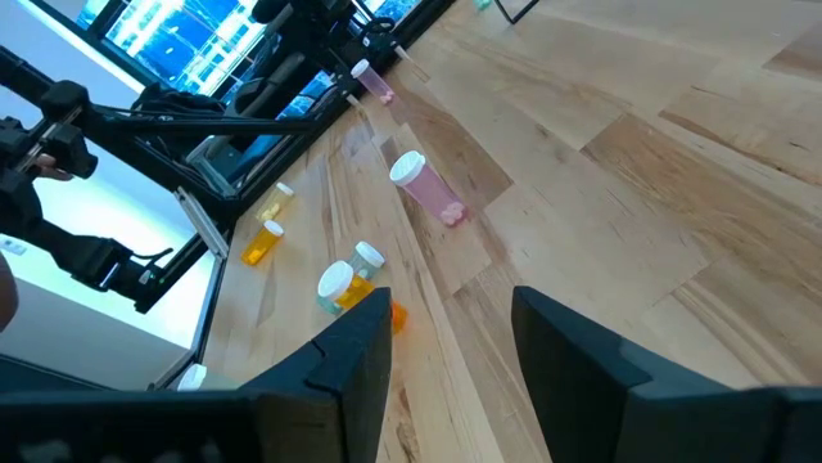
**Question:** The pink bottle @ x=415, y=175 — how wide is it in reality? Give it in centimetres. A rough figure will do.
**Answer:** About 2 centimetres

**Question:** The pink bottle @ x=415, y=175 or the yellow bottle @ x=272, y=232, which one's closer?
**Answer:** The pink bottle

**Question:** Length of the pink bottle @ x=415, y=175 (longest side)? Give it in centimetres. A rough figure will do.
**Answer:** About 7 centimetres

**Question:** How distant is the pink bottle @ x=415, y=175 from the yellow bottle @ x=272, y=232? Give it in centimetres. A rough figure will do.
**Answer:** About 33 centimetres

